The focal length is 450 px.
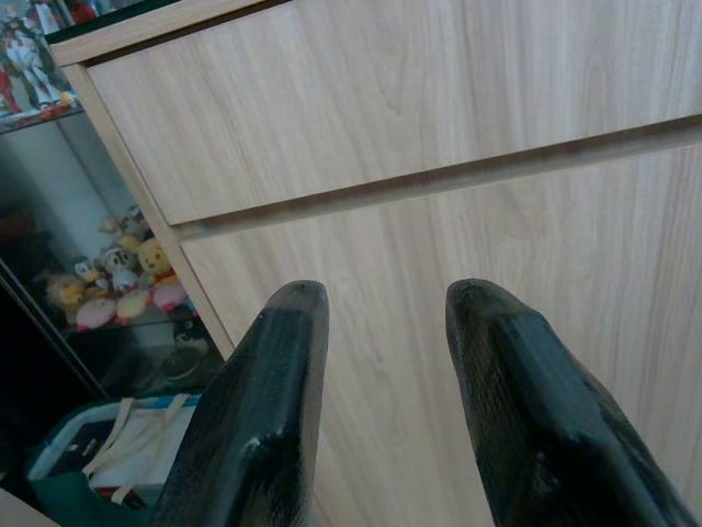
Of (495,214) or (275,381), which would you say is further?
(495,214)

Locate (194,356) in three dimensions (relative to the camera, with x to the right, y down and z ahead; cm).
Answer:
(-35.7, 21.8, 101.1)

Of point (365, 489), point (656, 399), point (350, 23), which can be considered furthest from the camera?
point (365, 489)

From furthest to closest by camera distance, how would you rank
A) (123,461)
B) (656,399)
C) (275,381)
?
(123,461) → (656,399) → (275,381)

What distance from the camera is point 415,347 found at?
468 millimetres

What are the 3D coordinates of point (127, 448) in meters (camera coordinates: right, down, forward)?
(-0.409, 0.344, 0.810)

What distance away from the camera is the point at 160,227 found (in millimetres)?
419

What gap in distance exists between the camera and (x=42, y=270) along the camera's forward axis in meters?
0.937

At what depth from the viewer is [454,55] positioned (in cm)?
31.2

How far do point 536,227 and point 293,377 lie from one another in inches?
14.19

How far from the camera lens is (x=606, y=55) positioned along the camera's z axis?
302 millimetres

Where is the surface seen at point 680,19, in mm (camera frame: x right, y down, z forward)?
(212, -155, 287)

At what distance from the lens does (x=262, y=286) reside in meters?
0.445

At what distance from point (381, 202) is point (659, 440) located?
0.436 m

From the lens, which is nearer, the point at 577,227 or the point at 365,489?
the point at 577,227

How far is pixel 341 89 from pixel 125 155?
19.4cm

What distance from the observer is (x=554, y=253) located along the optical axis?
391 millimetres

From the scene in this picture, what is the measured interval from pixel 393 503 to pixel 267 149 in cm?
53.8

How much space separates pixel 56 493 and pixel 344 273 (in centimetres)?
77.4

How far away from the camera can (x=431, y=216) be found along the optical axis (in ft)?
1.261

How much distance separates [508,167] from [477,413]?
0.312 m

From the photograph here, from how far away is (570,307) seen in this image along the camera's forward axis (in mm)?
421

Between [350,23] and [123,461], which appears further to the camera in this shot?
[123,461]
